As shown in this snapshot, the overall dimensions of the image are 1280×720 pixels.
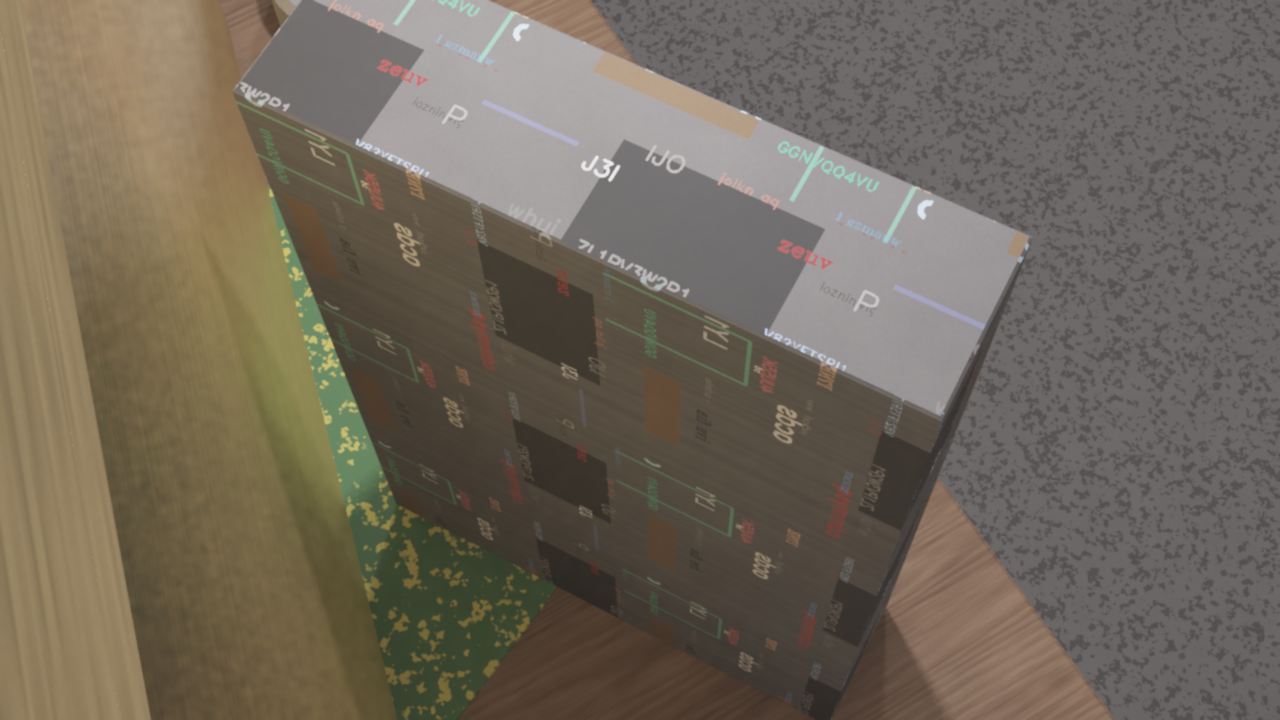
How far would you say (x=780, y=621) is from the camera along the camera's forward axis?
0.571 meters

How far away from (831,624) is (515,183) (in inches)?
8.08

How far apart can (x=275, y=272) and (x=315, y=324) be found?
63mm

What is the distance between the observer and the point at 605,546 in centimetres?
59.8

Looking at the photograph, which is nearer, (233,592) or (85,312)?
(85,312)

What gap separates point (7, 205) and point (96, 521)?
0.187 feet

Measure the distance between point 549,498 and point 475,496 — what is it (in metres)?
0.052

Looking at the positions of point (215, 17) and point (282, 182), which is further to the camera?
point (215, 17)

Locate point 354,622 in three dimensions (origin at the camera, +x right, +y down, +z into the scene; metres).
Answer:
(-0.098, 0.090, 0.588)

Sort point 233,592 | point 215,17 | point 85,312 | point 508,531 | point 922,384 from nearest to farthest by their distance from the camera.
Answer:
point 85,312 → point 233,592 → point 922,384 → point 508,531 → point 215,17

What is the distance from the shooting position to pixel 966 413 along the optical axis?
1.382m

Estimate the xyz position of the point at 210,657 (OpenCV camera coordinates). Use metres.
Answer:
(-0.074, 0.051, 0.295)

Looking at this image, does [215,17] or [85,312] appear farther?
[215,17]

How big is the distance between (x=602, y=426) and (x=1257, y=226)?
110.1cm

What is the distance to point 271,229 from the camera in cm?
71.0

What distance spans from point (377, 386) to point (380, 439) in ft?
0.183

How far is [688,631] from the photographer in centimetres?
63.7

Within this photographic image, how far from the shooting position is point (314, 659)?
0.443m

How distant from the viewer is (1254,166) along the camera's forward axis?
1478 mm

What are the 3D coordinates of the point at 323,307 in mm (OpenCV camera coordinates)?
(-98, -16, 532)

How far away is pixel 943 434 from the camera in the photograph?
1.413 ft

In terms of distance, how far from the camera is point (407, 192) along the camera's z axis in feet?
1.400

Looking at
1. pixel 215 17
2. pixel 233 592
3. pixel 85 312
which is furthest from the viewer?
pixel 215 17
